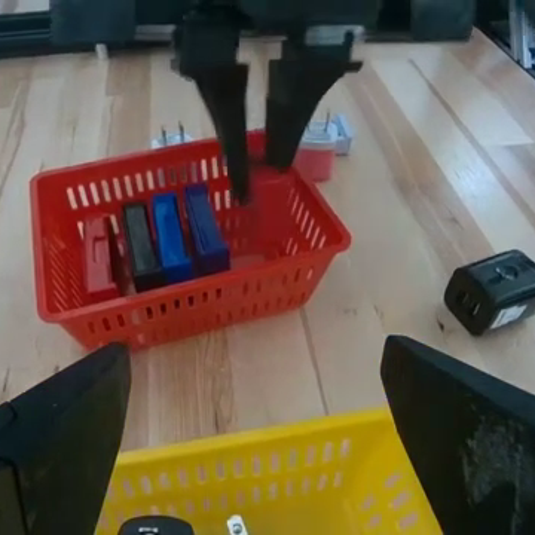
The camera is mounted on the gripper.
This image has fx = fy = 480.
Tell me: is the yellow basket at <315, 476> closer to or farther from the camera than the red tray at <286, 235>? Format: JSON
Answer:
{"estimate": "closer"}
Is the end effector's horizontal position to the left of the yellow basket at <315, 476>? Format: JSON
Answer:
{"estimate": true}
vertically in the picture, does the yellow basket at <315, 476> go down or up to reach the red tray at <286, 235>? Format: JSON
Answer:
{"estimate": "up"}
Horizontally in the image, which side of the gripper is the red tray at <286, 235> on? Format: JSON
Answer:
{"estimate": "right"}
